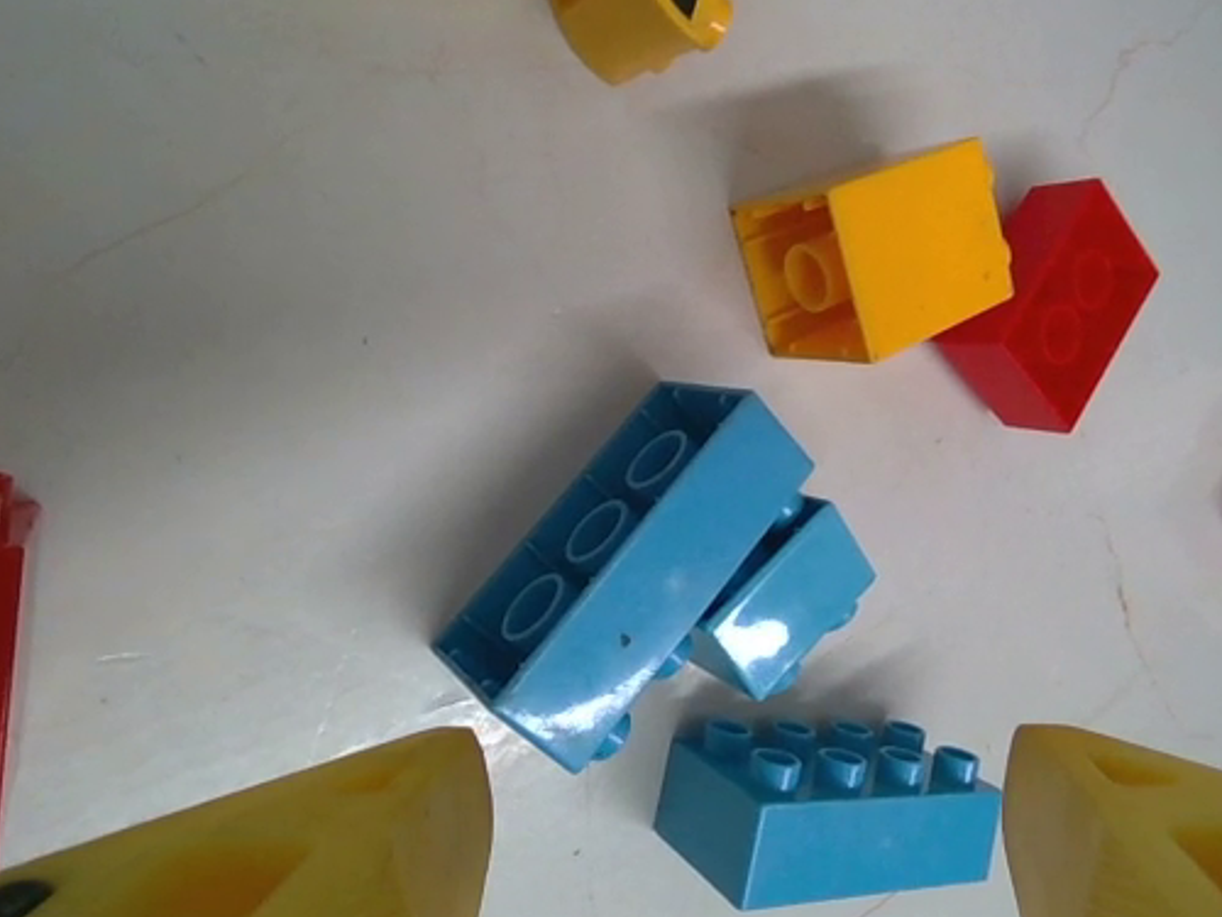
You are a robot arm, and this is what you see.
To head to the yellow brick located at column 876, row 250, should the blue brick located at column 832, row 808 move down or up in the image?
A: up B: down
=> A
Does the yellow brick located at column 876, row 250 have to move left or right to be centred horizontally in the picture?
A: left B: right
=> A
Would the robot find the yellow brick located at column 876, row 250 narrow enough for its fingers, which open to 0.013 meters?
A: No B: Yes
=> A
